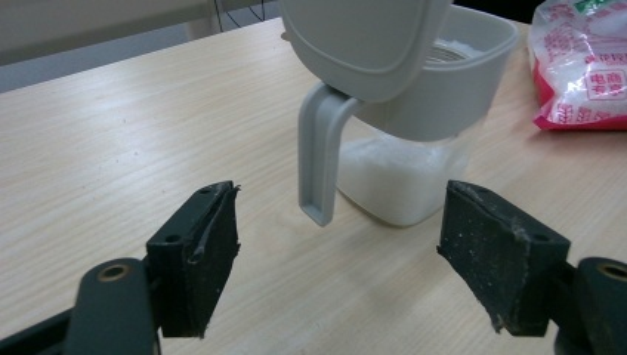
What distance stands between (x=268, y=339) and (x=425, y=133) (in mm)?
120

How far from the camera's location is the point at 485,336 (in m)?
0.15

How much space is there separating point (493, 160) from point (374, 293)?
0.473ft

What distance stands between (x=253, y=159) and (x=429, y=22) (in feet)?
0.58

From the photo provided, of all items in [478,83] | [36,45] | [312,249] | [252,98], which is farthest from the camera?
[36,45]

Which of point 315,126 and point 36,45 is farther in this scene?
point 36,45

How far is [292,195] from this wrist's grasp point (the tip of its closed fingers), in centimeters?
10.7

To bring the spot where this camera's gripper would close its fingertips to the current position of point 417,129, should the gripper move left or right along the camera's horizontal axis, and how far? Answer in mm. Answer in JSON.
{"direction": "right", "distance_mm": 37}

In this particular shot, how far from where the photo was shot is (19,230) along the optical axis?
0.20 m

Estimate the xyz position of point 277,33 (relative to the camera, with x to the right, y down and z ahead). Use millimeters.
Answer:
(-50, -198, 439)

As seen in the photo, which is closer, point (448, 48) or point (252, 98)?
point (448, 48)

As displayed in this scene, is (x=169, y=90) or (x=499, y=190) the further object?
(x=169, y=90)

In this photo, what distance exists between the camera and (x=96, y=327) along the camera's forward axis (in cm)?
5.1

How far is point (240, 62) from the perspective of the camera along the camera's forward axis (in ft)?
1.23

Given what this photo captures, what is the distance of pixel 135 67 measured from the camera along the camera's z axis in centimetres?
37.3

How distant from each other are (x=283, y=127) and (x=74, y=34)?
146.4cm

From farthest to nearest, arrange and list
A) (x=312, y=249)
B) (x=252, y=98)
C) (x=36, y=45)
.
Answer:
(x=36, y=45) → (x=252, y=98) → (x=312, y=249)

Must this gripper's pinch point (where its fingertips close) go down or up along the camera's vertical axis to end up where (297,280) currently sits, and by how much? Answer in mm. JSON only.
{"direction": "down", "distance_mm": 48}

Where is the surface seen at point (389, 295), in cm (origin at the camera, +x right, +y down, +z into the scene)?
(3.9, 6.1, 16.5)

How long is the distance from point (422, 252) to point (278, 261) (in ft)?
0.27

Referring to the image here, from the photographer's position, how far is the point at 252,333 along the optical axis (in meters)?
0.15

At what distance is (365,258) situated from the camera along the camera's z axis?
18.1 centimetres

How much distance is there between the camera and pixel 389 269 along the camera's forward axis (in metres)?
0.17

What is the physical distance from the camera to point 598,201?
0.21 metres

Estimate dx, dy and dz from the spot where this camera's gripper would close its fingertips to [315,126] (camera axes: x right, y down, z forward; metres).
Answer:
(-0.009, -0.030, 0.029)

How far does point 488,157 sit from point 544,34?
143mm

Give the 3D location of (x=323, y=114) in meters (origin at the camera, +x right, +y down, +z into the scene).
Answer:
(0.004, -0.027, 0.137)
